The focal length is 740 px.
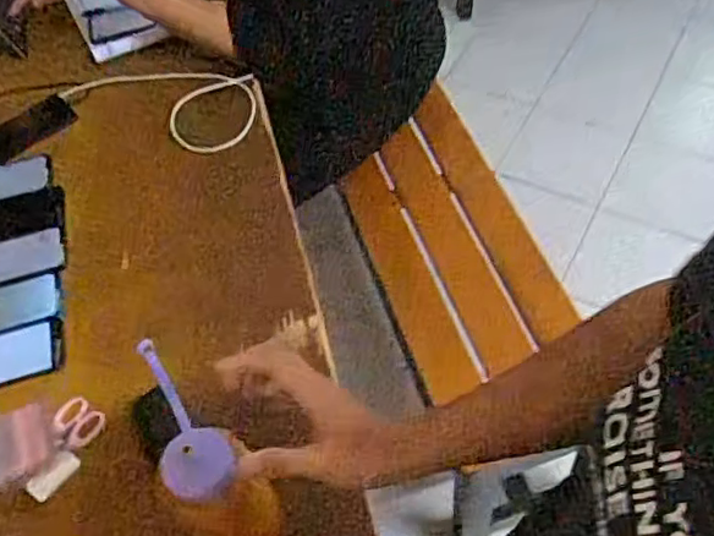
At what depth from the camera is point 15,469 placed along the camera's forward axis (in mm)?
825

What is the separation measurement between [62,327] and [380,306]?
606 mm

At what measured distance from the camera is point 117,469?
853mm

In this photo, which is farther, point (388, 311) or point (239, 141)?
point (388, 311)

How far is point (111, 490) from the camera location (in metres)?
0.85

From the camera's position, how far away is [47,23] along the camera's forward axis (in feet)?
4.31

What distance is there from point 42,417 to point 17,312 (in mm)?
170

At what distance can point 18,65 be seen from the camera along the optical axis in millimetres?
1300

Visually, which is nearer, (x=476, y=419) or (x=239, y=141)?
(x=476, y=419)

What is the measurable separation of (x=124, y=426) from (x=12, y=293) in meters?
0.26

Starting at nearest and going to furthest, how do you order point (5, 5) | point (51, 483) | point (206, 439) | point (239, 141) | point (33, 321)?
point (206, 439) < point (51, 483) < point (33, 321) < point (239, 141) < point (5, 5)

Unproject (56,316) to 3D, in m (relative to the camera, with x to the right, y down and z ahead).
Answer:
(-0.389, 0.063, 0.949)

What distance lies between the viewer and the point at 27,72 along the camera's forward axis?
51.75 inches

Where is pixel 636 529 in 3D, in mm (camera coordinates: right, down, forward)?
(115, 108, 307)

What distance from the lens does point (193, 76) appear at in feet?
4.00

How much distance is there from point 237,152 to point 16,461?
56.5 centimetres

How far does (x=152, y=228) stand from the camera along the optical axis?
3.403 feet

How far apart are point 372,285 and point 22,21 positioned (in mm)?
784

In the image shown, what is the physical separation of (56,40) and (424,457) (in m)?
1.11

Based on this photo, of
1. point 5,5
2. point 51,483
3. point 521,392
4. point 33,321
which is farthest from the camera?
point 5,5

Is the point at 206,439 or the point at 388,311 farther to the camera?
the point at 388,311

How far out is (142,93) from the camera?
1.23 metres

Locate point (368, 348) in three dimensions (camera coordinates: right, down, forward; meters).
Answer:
(0.022, 0.152, 1.396)
